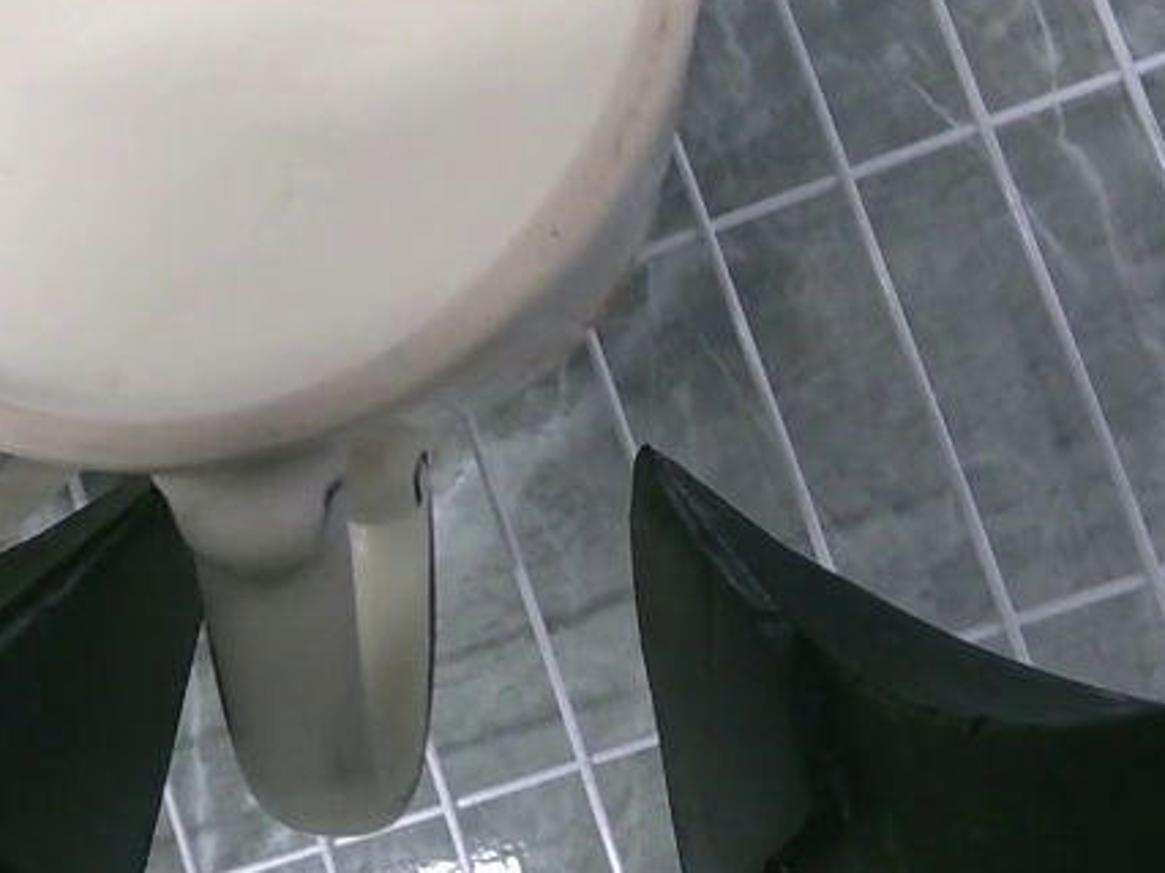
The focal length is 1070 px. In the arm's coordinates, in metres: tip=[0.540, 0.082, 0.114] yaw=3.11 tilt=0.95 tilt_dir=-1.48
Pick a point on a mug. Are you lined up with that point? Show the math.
Mug: at (175, 83)
Spot straight below the gripper: (416, 482)
Error right in the picture ≈ -0.009 m
Error up in the picture ≈ 0.039 m
Picture right, in the arm's axes = (cos(yaw), sin(yaw)) = (cos(3.11), sin(3.11)) = (-1.000, 0.032)
Picture up, in the arm's axes = (-sin(yaw), cos(yaw)) = (-0.032, -1.000)
Move = error right × picture right + error up × picture up = -0.009 × (-1.000, 0.032) + 0.039 × (-0.032, -1.000) = (0.008, -0.039) m
New position = tip + move = (0.540, 0.082) + (0.008, -0.039) = (0.548, 0.043) m
Distance to move = √(0.008² + (-0.039)²) = 0.040 m
Lined up (within 0.02 m)? 0.040 ≥ 0.02, so no
